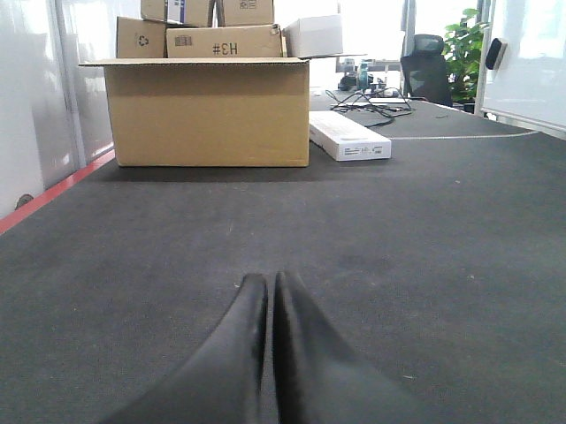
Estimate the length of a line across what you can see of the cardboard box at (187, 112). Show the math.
True size: about 44.1 cm
Edges: (110, 112), (308, 112)
Size in pixels = 308 - 110 = 198 px
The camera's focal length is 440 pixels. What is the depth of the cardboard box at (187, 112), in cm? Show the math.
Depth = focal length * true size / size in pixels = 440 * 44.1 / 198 = 98.0 cm
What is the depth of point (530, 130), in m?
1.391
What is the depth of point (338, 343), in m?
0.081
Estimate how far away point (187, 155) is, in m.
1.011
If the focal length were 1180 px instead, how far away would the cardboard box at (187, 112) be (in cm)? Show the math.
Depth = focal length * true size / size in pixels = 1180 * 44.1 / 198 = 262.8 cm
